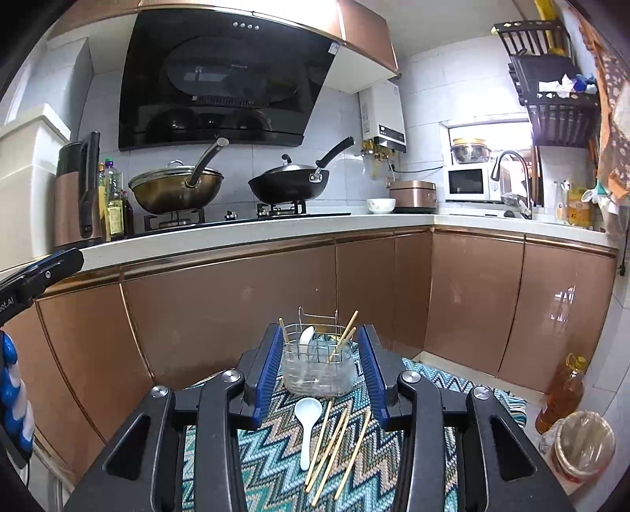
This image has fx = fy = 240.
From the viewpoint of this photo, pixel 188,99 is 66.5 centimetres away.
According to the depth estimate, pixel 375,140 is 137.5 centimetres from the camera.
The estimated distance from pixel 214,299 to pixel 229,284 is 4.9 centimetres.
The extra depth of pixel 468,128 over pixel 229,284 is 69.7 centimetres.
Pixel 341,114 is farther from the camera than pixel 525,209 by 43.5 centimetres.
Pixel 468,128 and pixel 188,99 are 165.0 centimetres apart.
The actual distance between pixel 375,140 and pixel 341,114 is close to 27.7 centimetres.
